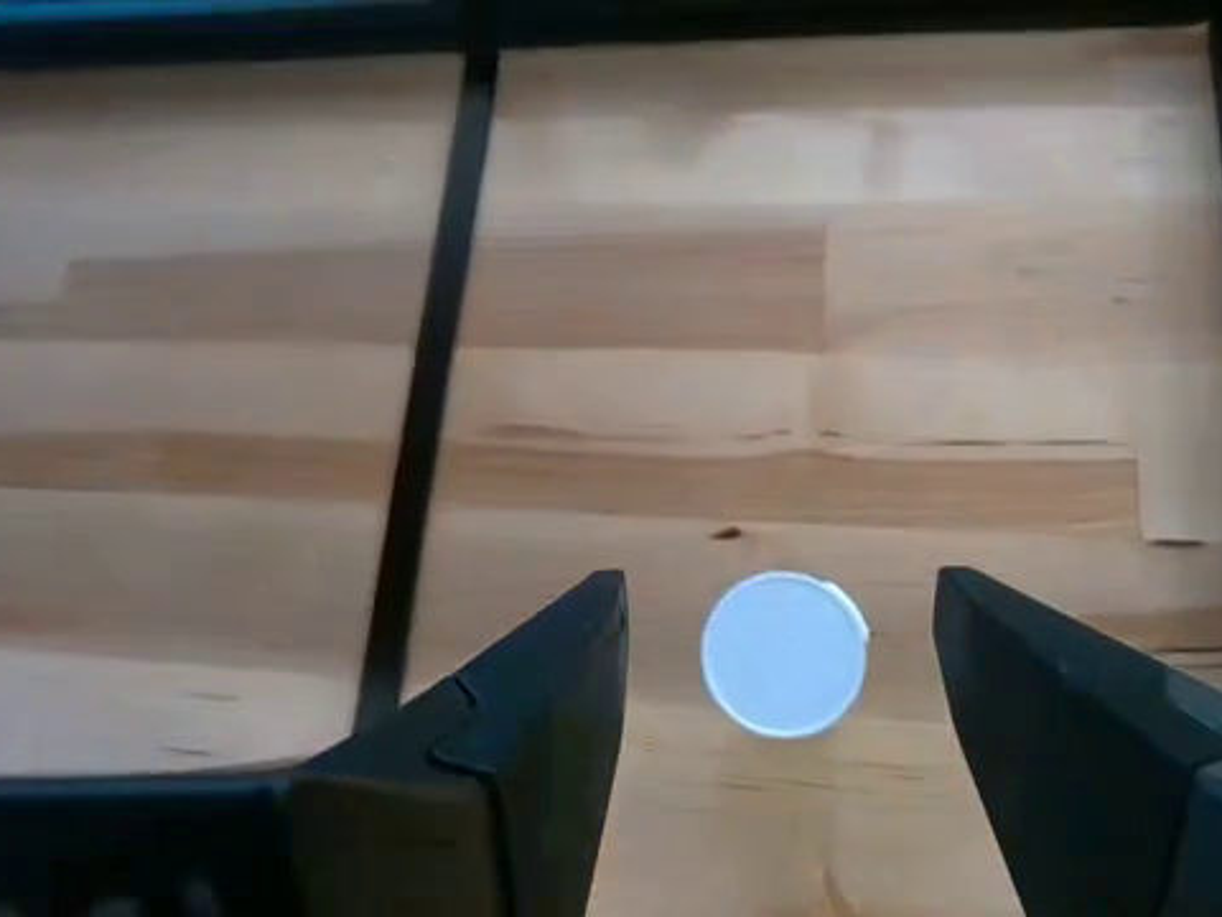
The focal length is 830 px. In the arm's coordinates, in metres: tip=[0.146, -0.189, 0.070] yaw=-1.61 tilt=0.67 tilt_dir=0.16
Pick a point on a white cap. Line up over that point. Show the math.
White cap: at (810, 666)
Spot straight below the gripper: (806, 619)
Error right in the image ≈ 0.000 m
Error up in the image ≈ -0.007 m
Image right, in the arm's axes = (cos(yaw), sin(yaw)) = (cos(-1.61), sin(-1.61)) = (-0.039, -0.999)
Image up, in the arm's axes = (-sin(yaw), cos(yaw)) = (0.999, -0.039)
Move = error right × image right + error up × image up = 0.000 × (-0.039, -0.999) + (-0.007) × (0.999, -0.039) = (-0.007, 0.000) m
New position = tip + move = (0.146, -0.189) + (-0.007, 0.000) = (0.139, -0.189) m
Length of the move = √((-0.007)² + 0.000²) = 0.007 m
Lined up before moving (within 0.02 m)? 0.007 < 0.02, so yes
